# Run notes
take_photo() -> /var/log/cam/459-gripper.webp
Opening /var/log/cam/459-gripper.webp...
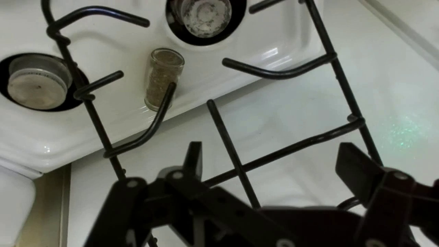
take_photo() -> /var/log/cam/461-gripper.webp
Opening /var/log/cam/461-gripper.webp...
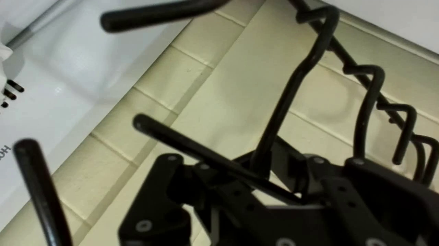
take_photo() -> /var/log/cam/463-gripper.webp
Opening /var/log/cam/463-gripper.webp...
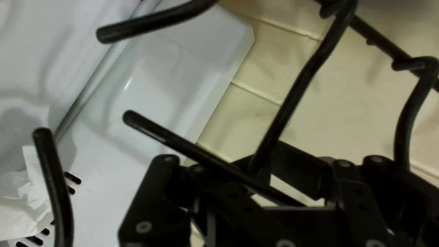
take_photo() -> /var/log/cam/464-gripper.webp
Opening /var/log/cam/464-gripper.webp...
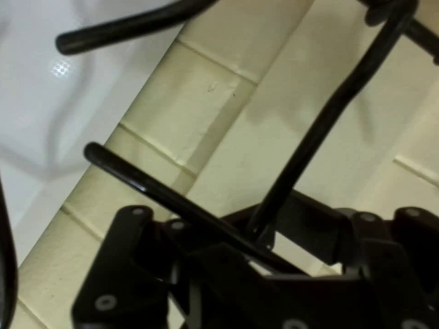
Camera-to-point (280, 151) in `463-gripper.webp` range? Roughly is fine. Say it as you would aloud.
One hundred forty-seven millimetres.
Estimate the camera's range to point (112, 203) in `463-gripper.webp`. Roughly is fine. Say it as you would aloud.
Two hundred forty-one millimetres.
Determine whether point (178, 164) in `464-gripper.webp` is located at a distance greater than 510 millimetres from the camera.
No.
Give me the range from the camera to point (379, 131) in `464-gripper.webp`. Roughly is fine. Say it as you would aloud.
Two hundred eighteen millimetres.
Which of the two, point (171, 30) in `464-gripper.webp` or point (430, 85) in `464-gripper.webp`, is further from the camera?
Point (171, 30) in `464-gripper.webp`.
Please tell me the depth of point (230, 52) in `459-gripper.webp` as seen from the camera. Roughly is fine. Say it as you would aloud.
Three hundred sixty-two millimetres.
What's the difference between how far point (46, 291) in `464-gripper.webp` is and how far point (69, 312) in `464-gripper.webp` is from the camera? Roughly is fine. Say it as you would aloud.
One hundred eighty-eight millimetres.
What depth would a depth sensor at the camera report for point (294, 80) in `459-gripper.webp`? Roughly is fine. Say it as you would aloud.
Four hundred twenty-nine millimetres.
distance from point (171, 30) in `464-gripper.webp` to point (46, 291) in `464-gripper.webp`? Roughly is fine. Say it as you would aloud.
Two hundred twenty-eight millimetres.
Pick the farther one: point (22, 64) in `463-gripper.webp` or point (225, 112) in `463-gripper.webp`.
Point (225, 112) in `463-gripper.webp`.
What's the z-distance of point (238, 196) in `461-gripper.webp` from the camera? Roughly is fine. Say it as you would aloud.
Ninety-six millimetres.
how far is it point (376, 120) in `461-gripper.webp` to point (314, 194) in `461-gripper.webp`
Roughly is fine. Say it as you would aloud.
Two hundred seventy millimetres.
